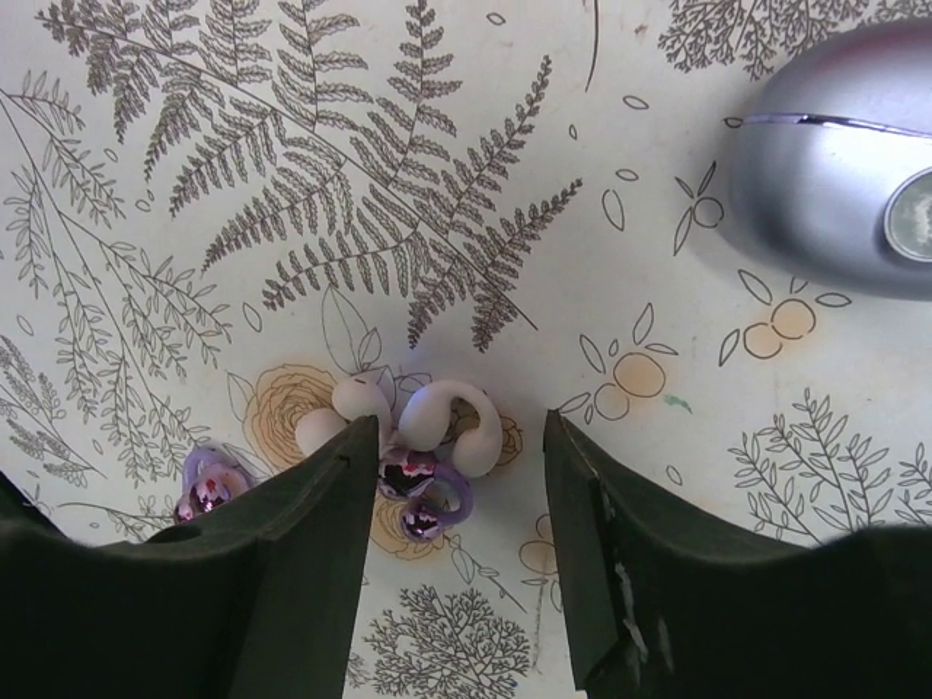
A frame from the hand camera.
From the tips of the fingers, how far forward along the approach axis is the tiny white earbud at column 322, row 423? Approx. 0.7cm.
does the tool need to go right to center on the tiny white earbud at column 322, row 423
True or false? False.
